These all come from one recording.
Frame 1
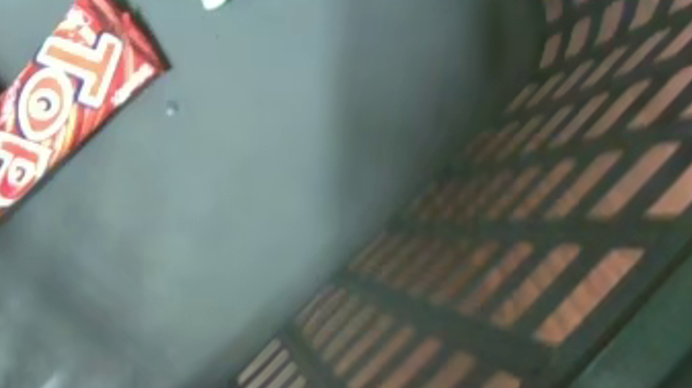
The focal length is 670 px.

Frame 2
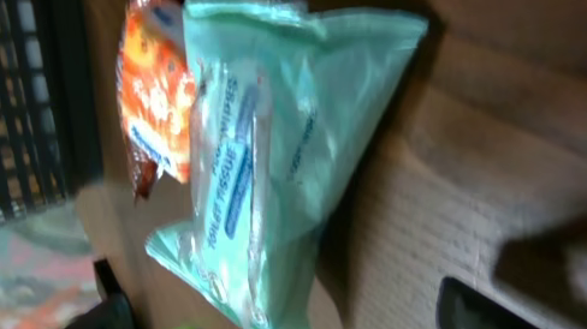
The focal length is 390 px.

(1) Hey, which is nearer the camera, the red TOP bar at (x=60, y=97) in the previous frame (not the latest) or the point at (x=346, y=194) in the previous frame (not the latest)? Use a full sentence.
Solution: Between the point at (x=346, y=194) in the previous frame (not the latest) and the red TOP bar at (x=60, y=97) in the previous frame (not the latest), the nearer to the camera turns out to be the red TOP bar at (x=60, y=97) in the previous frame (not the latest).
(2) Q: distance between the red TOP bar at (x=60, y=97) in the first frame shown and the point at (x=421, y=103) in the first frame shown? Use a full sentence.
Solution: The estimated distance from the point at (x=421, y=103) in the first frame shown to the red TOP bar at (x=60, y=97) in the first frame shown is 6.3 in.
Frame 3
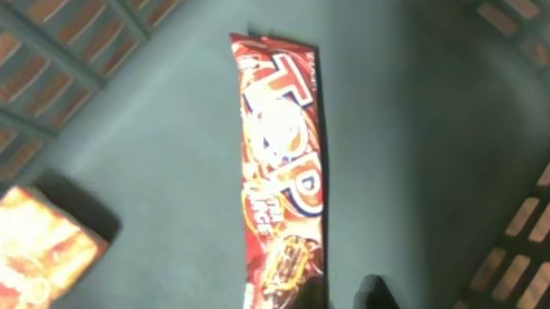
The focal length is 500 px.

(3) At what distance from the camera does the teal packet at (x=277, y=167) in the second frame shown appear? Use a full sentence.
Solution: The distance from the camera to the teal packet at (x=277, y=167) in the second frame shown is 4.3 in.
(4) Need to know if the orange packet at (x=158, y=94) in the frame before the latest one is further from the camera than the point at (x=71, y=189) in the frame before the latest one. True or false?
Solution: false
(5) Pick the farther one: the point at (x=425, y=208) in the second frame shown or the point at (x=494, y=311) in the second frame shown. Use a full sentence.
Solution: Of the point at (x=425, y=208) in the second frame shown and the point at (x=494, y=311) in the second frame shown, the more remote from the camera is the point at (x=425, y=208) in the second frame shown.
